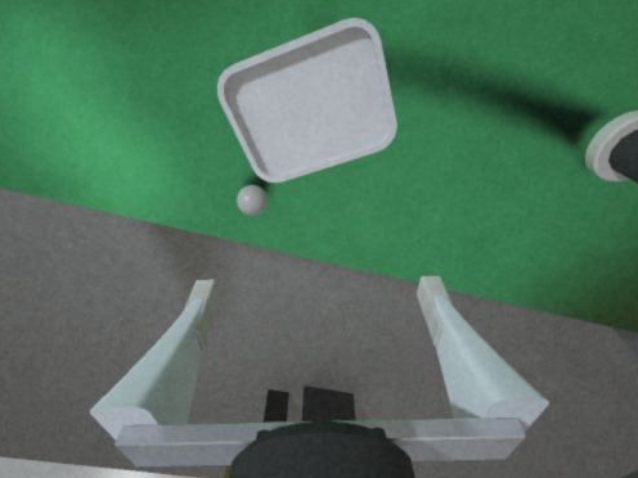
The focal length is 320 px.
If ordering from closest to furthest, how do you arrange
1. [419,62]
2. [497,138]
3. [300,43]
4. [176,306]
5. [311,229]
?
1. [300,43]
2. [419,62]
3. [497,138]
4. [311,229]
5. [176,306]

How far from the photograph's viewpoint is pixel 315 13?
1.121 feet

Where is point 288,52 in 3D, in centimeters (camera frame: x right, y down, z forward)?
(-3.4, -21.2, 36.0)

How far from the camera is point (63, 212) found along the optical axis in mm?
1599

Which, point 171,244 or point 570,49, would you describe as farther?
point 171,244

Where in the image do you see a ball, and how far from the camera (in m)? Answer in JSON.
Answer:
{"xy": [252, 199], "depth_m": 0.431}

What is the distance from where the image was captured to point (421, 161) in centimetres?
43.8

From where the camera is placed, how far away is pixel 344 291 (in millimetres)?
1910

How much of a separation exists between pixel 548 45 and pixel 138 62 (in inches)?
18.47

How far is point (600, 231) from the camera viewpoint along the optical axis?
50.6cm

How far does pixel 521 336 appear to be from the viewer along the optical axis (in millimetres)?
2151

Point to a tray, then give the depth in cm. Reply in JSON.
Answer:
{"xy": [311, 102], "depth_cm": 39.1}

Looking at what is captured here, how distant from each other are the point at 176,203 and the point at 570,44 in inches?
21.19

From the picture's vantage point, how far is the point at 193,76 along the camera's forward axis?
37.8cm

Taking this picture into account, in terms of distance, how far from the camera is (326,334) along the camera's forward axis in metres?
2.152

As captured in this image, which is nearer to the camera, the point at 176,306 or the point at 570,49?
the point at 570,49

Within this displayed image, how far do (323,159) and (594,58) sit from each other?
334 millimetres

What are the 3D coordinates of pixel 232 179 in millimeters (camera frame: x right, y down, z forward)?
(-124, -85, 456)

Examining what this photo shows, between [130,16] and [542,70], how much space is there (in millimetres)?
468
